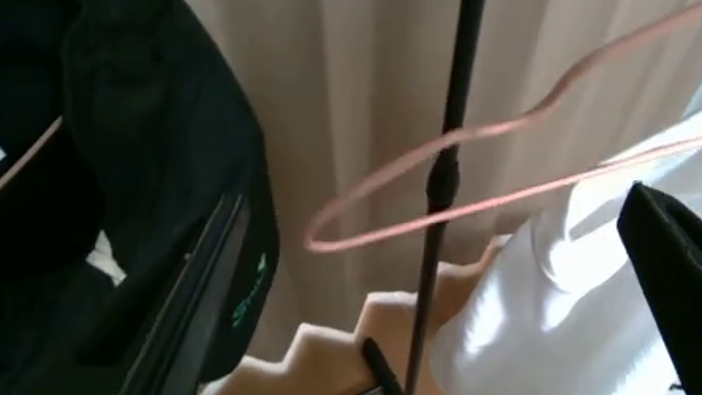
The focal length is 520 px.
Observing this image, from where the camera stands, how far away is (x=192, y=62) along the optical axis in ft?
1.56

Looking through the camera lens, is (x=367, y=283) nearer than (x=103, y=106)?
No

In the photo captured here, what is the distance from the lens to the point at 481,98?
877 millimetres

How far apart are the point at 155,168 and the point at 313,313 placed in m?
0.81

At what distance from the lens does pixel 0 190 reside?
0.34m

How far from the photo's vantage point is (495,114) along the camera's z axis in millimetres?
916

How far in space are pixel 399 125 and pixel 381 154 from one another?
6.4cm

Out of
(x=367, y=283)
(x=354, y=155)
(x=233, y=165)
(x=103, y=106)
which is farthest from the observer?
(x=367, y=283)

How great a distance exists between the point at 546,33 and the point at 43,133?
70.8cm

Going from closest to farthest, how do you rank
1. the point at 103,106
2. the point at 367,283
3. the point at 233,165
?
the point at 103,106, the point at 233,165, the point at 367,283

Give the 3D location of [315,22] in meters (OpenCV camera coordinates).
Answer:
(-0.044, -0.222, 0.675)

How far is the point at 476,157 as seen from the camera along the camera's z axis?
1007mm

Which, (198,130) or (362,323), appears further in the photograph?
(362,323)

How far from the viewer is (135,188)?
0.43 m

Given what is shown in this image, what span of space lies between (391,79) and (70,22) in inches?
19.26

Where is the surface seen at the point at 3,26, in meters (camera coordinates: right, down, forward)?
(-0.213, -0.105, 0.341)

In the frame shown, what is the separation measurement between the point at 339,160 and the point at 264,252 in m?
0.27

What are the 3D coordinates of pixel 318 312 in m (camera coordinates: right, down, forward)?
(-0.074, 0.269, 1.202)

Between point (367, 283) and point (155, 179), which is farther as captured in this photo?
point (367, 283)

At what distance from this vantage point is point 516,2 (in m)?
0.74

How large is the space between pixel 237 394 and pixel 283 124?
0.75 meters

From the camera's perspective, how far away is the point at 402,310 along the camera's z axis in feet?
4.42

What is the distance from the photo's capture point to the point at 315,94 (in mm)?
759
